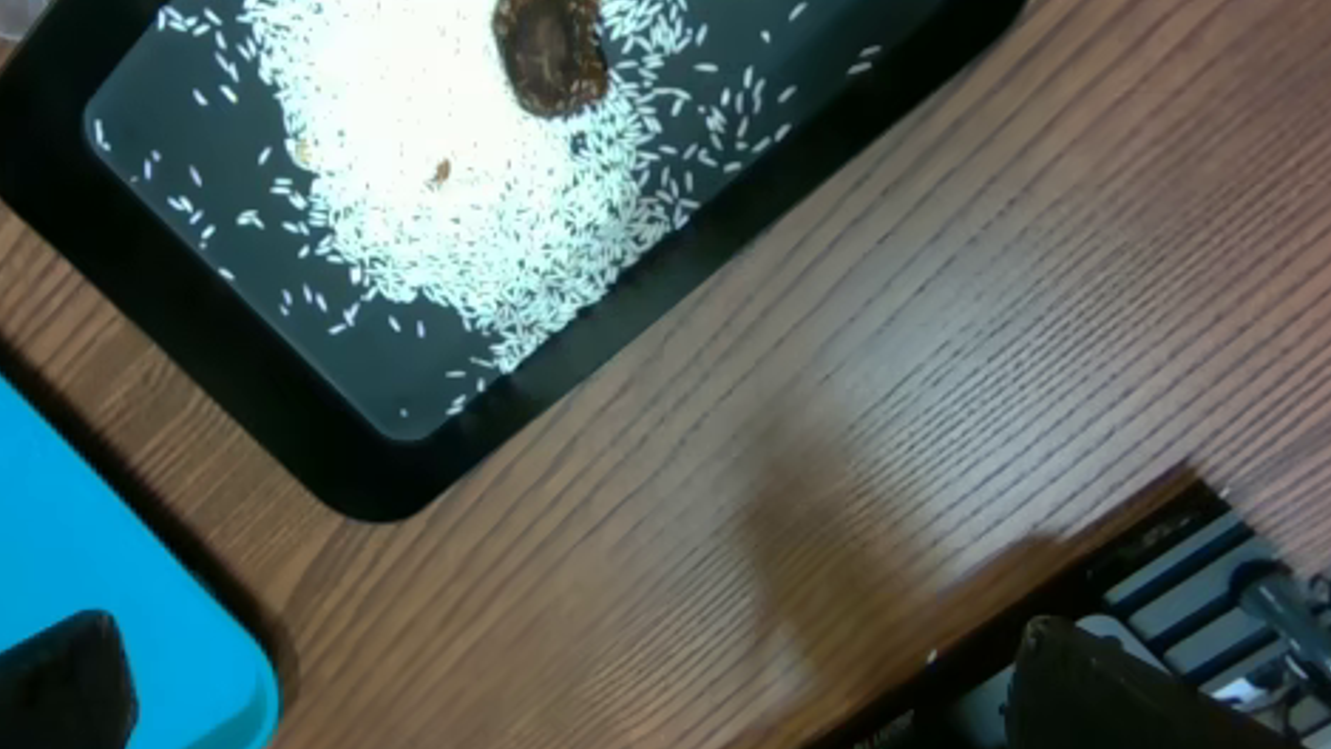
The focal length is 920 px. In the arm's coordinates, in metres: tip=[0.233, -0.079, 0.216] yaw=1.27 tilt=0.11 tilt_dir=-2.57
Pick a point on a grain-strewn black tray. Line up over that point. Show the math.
Grain-strewn black tray: pixel (361, 404)
Going straight down, the gripper lands at: (627, 197)
Offset right in the image ≈ -0.097 m
Offset up in the image ≈ -0.080 m
Image right, in the arm's axes = (cos(yaw), sin(yaw)) = (cos(1.27), sin(1.27)) = (0.296, 0.955)
Image up, in the arm's axes = (-sin(yaw), cos(yaw)) = (-0.955, 0.296)
Move = offset right × image right + offset up × image up = -0.097 × (0.296, 0.955) + (-0.080) × (-0.955, 0.296) = (0.048, -0.116) m
Goal = tip + move = (0.233, -0.079) + (0.048, -0.116) = (0.281, -0.195) m
Distance to move = √(0.048² + (-0.116)²) = 0.126 m
Lined up already (within 0.02 m)? 0.126 ≥ 0.02, so no
